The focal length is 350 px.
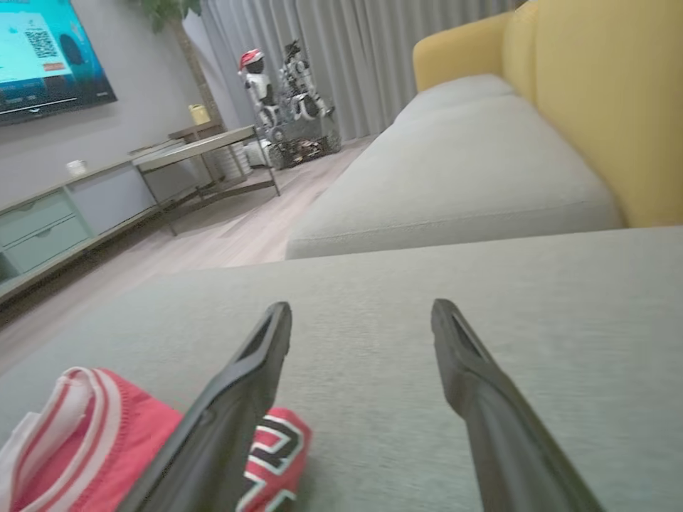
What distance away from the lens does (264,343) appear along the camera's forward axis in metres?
0.089

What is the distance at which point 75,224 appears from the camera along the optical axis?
204.1 cm

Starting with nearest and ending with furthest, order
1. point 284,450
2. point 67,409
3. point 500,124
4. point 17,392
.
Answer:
point 284,450 < point 67,409 < point 17,392 < point 500,124

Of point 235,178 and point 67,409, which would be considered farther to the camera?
point 235,178

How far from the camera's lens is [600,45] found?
582 millimetres

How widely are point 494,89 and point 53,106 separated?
254.1 cm

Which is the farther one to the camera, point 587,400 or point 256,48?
point 256,48

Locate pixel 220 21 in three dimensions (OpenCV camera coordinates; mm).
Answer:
(-1205, -2332, 3676)

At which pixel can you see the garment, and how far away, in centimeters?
[93, 441], 20.1 centimeters

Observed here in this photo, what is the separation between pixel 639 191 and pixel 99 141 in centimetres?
298.5

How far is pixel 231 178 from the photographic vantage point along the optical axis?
332.4cm

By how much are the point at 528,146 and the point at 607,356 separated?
2.012 feet

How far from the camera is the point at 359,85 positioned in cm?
355.7

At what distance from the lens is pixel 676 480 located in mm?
126

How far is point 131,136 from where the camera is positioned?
271.6 centimetres

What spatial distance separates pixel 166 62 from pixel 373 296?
3571 millimetres

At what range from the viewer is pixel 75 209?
2039mm

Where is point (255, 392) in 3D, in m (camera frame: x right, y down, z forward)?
(-0.020, 0.031, 0.078)
